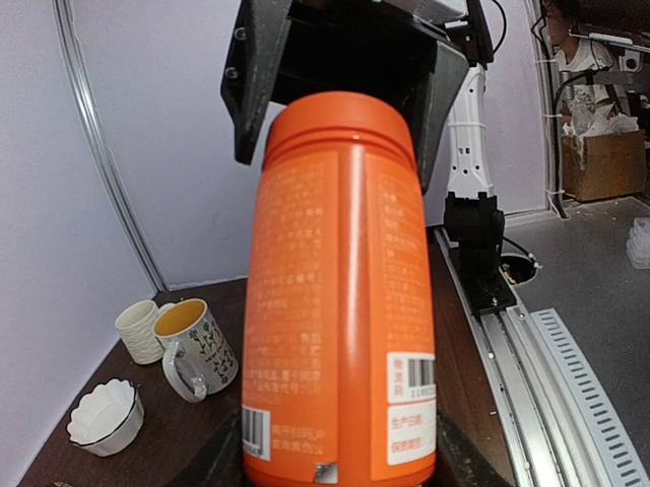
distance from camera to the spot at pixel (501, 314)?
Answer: 445mm
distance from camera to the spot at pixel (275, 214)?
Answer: 83mm
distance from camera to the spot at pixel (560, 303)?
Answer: 421mm
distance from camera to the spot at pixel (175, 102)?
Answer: 657mm
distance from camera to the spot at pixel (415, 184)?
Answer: 93mm
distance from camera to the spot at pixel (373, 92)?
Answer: 158mm
